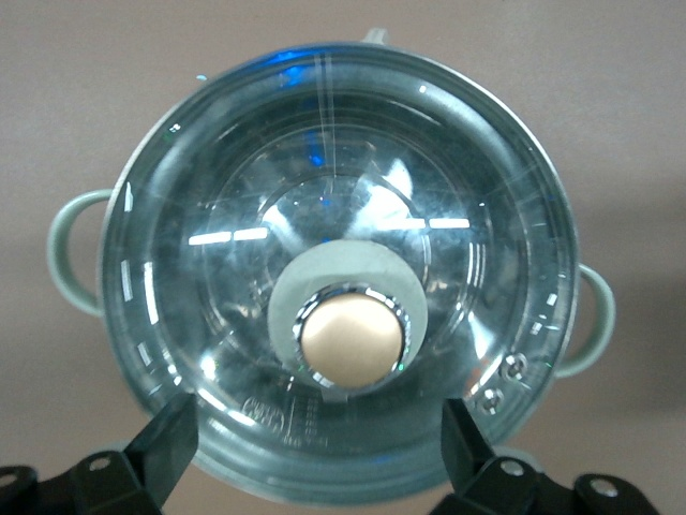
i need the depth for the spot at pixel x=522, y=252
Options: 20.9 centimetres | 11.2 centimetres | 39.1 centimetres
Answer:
20.9 centimetres
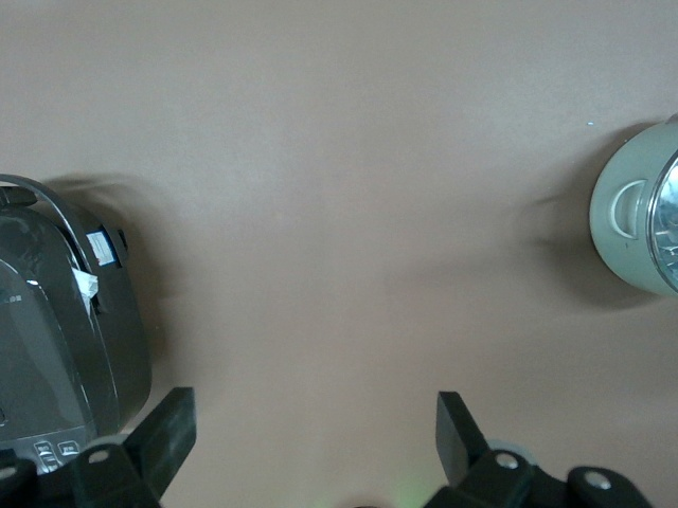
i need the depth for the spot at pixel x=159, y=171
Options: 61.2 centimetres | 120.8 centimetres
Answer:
61.2 centimetres
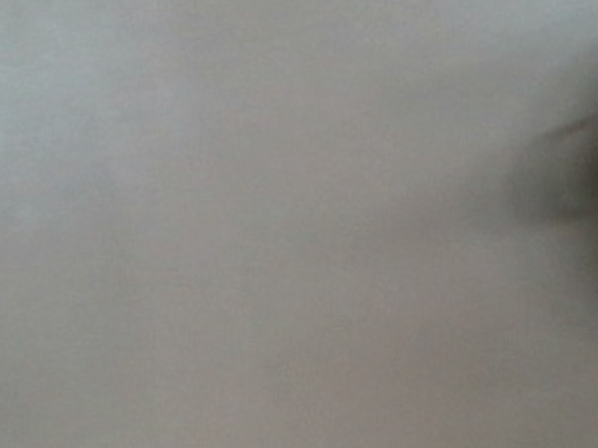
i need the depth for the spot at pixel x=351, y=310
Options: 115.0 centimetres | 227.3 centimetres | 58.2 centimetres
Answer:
58.2 centimetres
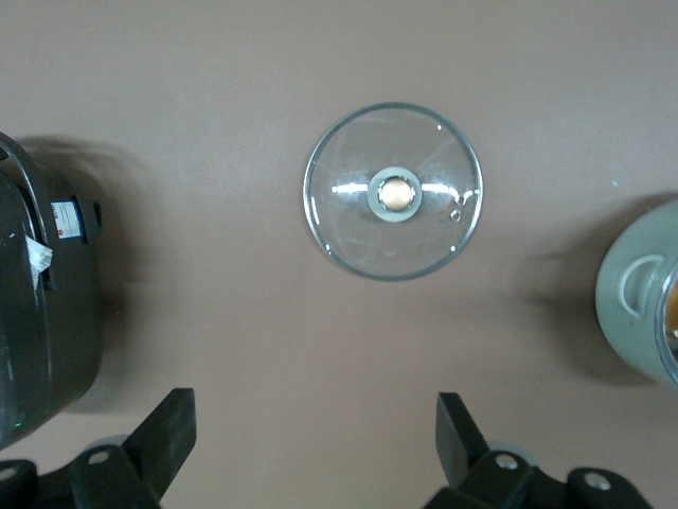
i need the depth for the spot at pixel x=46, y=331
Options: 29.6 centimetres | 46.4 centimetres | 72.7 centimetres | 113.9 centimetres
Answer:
46.4 centimetres
